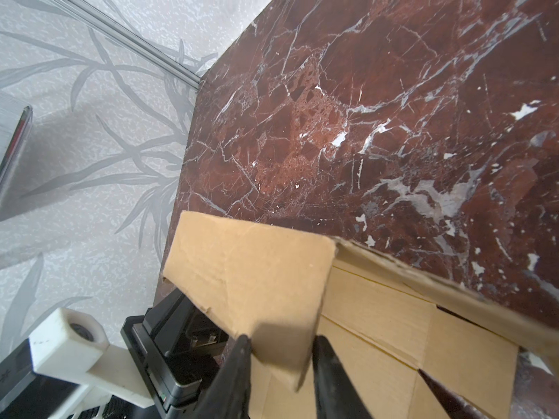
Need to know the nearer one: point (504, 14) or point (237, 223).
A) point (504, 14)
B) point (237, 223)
B) point (237, 223)
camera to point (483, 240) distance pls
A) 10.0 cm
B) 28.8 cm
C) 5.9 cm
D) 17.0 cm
D) 17.0 cm
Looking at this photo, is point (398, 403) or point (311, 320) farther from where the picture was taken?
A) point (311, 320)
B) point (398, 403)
B) point (398, 403)
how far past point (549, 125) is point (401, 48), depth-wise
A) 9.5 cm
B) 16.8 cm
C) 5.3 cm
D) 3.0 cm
A) 9.5 cm
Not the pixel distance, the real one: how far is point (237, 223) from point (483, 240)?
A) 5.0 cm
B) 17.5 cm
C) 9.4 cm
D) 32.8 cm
B) 17.5 cm
